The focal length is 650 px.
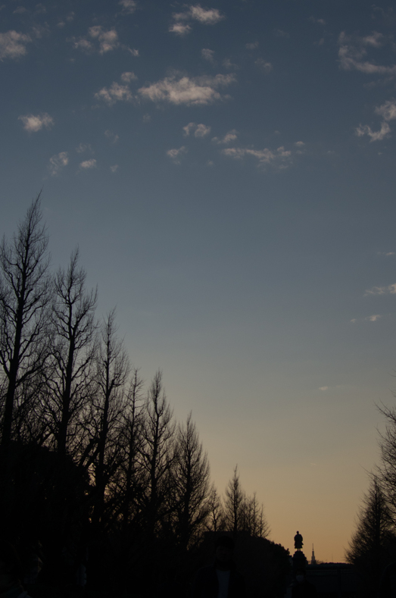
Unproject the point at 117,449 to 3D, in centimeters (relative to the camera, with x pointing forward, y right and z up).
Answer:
(2739, -336, -629)

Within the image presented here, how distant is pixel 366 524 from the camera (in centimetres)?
5623

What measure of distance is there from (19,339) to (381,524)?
37836 millimetres

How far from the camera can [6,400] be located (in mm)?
19456

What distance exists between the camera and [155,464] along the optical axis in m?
33.9

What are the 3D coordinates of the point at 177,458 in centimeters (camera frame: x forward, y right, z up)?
(3667, -114, -894)

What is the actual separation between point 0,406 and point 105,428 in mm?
10074

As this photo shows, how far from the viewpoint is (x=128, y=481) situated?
2795 cm

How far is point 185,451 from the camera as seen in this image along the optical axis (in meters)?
39.8

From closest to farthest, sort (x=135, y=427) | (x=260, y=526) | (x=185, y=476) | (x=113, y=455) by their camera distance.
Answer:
(x=113, y=455) < (x=135, y=427) < (x=185, y=476) < (x=260, y=526)

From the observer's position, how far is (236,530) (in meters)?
59.9

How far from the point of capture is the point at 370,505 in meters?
54.3

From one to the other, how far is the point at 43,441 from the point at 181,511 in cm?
1980

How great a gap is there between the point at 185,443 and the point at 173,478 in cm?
338

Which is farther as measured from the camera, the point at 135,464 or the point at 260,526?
the point at 260,526

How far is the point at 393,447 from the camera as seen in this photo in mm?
27372

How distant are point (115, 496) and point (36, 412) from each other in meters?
5.47

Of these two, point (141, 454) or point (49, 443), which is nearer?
point (49, 443)

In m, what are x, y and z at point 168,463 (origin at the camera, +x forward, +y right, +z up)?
(34.28, -1.55, -8.59)

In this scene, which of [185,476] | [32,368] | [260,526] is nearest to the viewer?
[32,368]

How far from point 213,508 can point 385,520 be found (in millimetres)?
11010

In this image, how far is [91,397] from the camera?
25.6m

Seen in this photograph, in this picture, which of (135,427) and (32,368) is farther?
(135,427)
